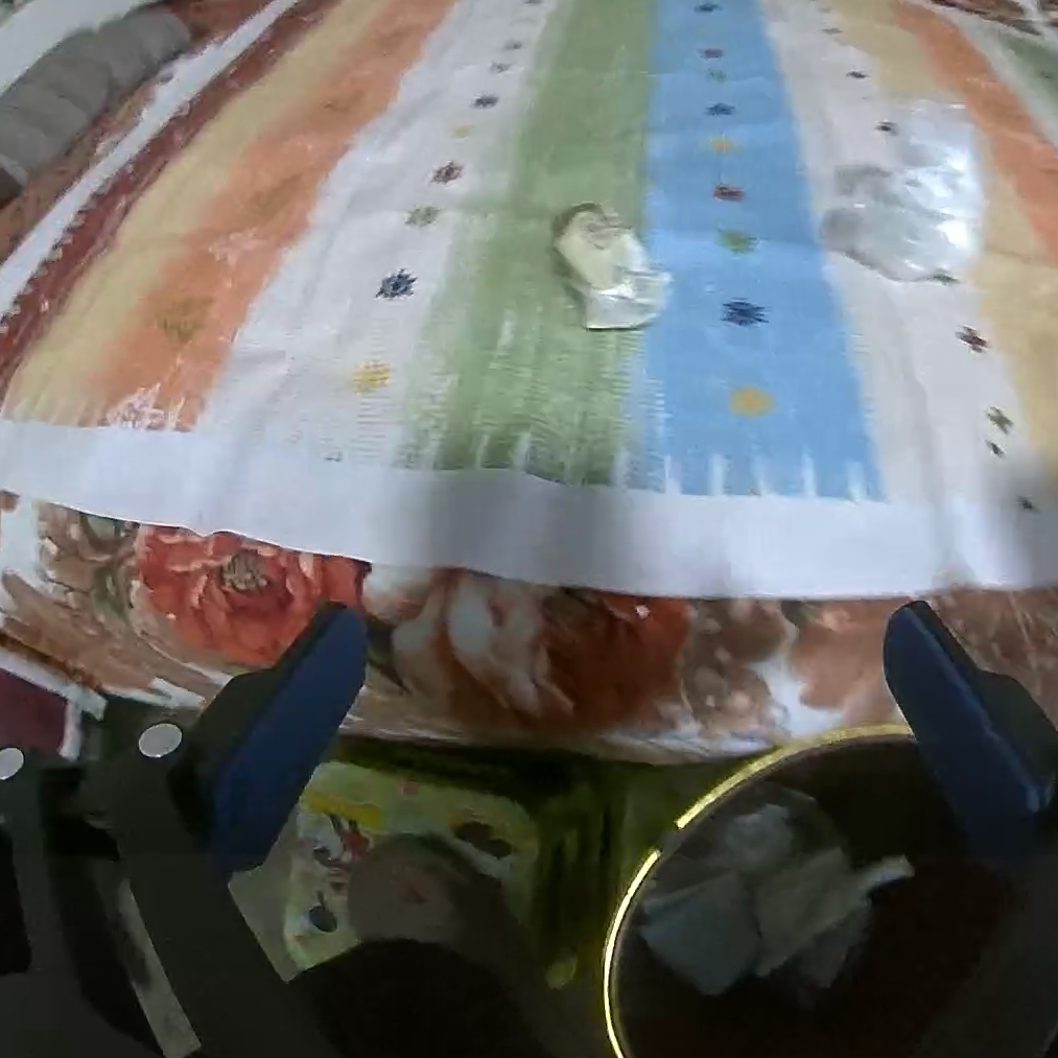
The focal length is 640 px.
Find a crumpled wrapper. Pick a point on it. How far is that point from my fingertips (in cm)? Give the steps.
Where the fingertips would meet: pixel (622, 601), depth ≈ 13.1 cm
Crumpled wrapper: pixel (608, 264), depth ≈ 31.7 cm
Forward = object depth − fingertip depth = 31.7 − 13.1 = 18.6 cm
Right of the fingertips ≈ -0.7 cm
Down from the fingertips ≈ -12.0 cm
Total distance = √(forward² + right² + down²) = √(18.6² + (-0.7)² + (-12.0)²) = 22.1 cm
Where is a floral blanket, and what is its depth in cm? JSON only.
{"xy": [509, 663], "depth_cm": 24.5}
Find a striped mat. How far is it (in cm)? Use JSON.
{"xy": [509, 496], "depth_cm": 26.8}
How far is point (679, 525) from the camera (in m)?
0.27
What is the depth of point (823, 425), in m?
0.30
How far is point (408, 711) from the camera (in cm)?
26.4
